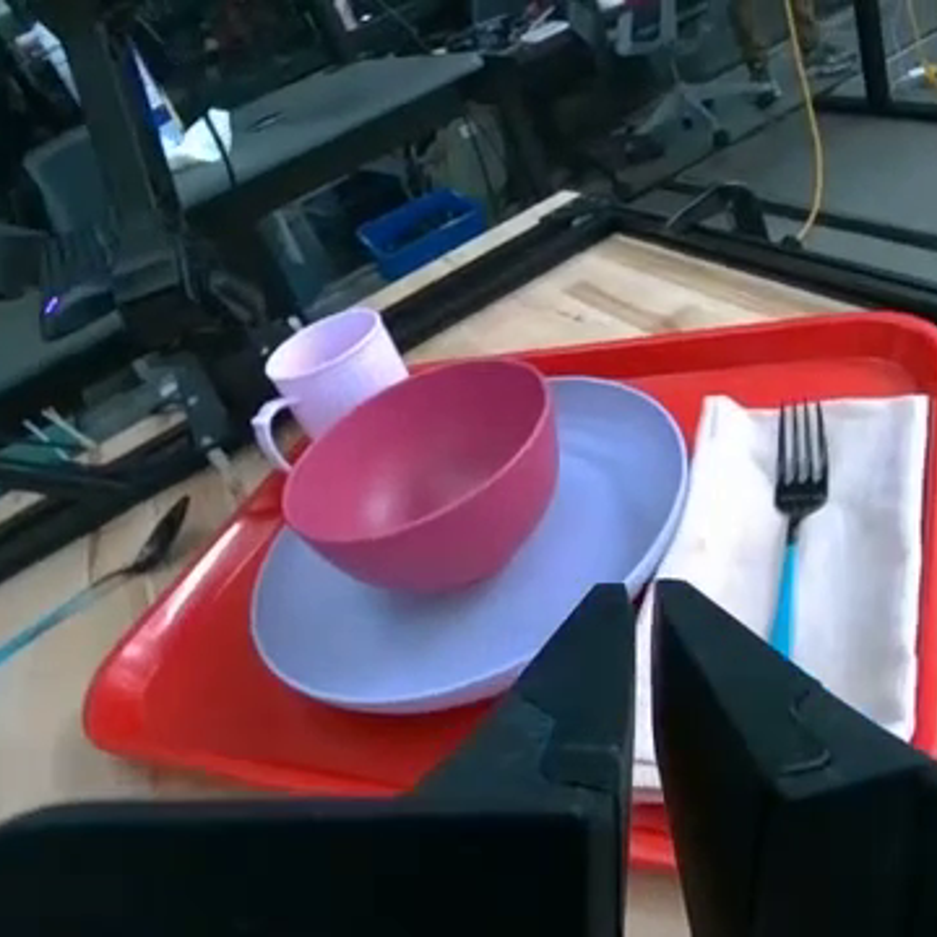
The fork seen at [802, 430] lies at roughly 0.441 meters from the camera.
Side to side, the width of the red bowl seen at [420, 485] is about 0.144 meters.
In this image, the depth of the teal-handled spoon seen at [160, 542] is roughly 0.617 meters.
